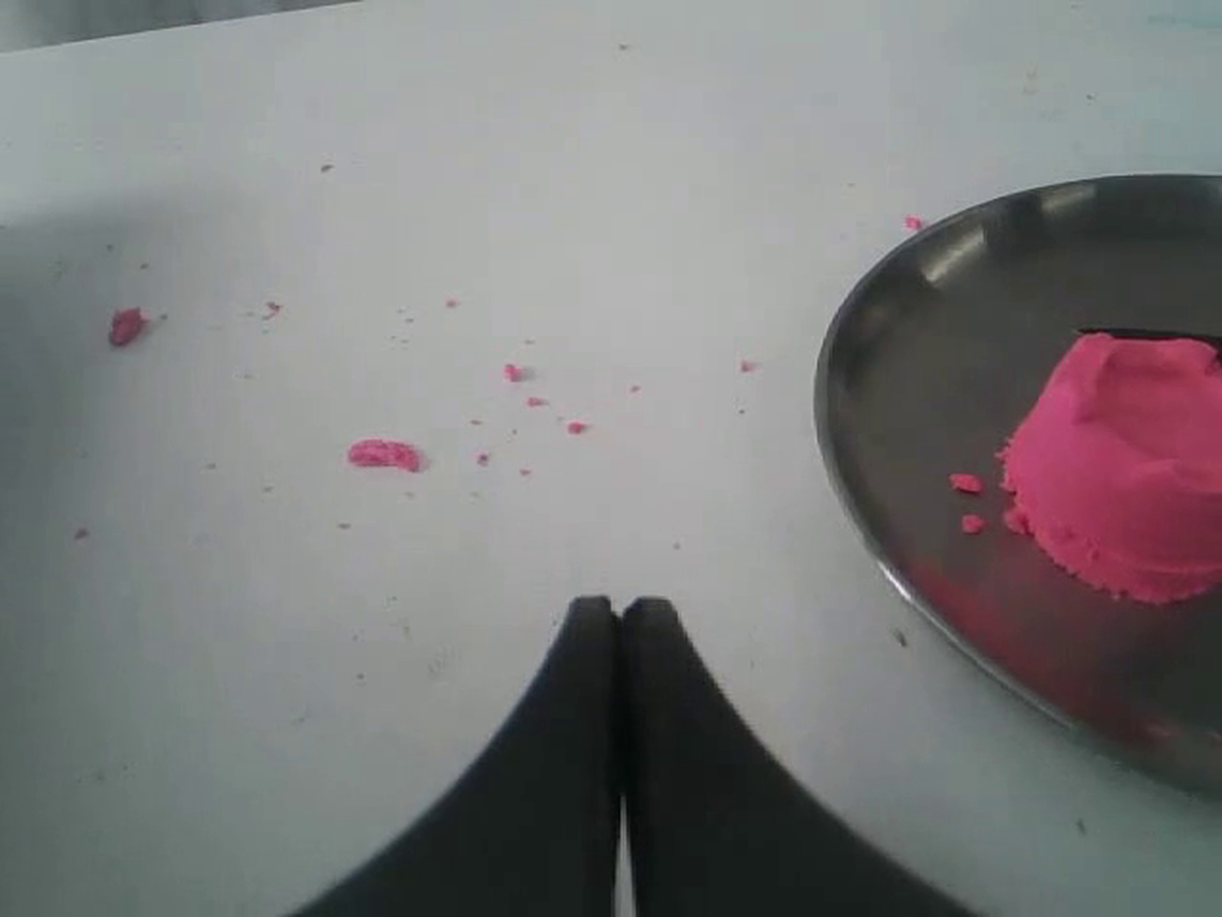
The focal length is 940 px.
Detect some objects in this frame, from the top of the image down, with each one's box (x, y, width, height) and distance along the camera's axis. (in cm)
- dark gray plate: [815, 176, 407, 613]; 33.6 cm
- small pink crumb: [109, 308, 38, 40]; 40.6 cm
- pink play dough: [1001, 334, 221, 270]; 24.8 cm
- small pink crumb: [348, 439, 76, 33]; 33.3 cm
- small pink crumb: [949, 472, 34, 23]; 29.4 cm

